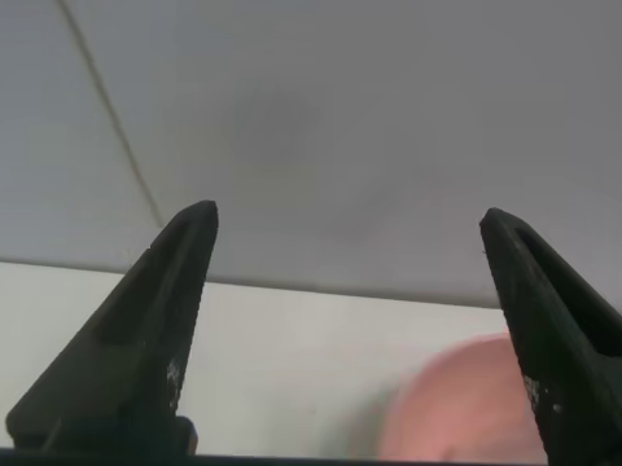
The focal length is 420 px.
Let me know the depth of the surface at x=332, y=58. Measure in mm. 177 mm
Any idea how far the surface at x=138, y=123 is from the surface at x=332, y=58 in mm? 107 mm
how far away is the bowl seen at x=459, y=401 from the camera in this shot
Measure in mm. 211 mm
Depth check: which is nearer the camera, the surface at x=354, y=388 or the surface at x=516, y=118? the surface at x=516, y=118
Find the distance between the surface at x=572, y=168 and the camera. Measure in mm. 203 mm
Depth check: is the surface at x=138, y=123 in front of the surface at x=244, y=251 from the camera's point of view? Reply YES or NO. YES
